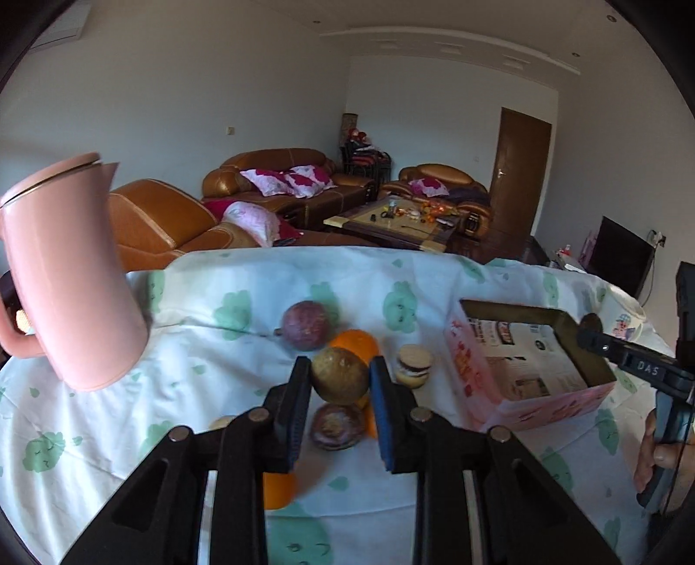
Question: Between the spot at (442, 236) and the spot at (470, 125), how far is it? Answer in feet. Roughly is fine. Tell me briefly.
Answer: Straight line: 10 ft.

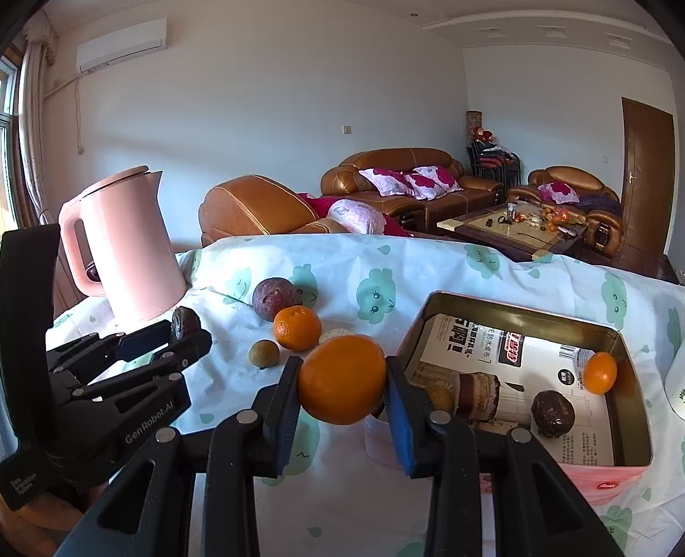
Question: Between the spot at (442, 117) and the spot at (305, 67), how far is it? Answer in feet. Roughly is fine. Tell me briefly.
Answer: Straight line: 7 ft.

